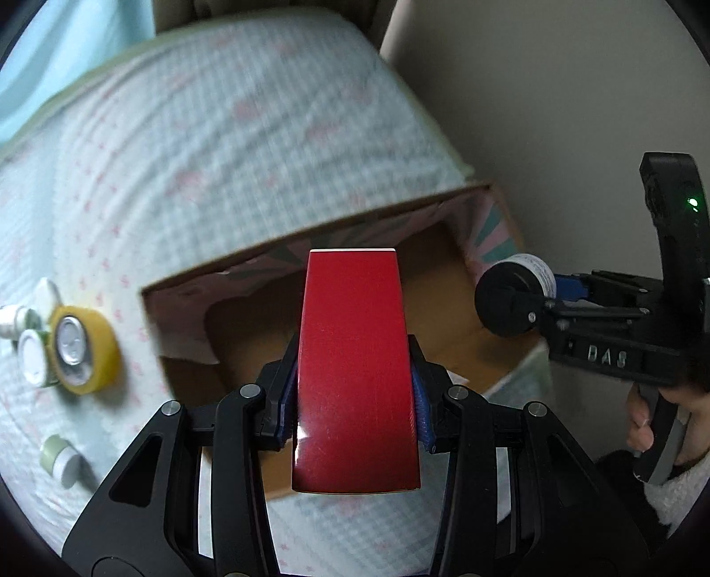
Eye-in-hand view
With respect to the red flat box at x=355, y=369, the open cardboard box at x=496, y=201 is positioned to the right in the frame.
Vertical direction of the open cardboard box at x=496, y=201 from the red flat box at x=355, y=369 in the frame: up
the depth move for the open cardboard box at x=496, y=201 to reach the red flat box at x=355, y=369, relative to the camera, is closer
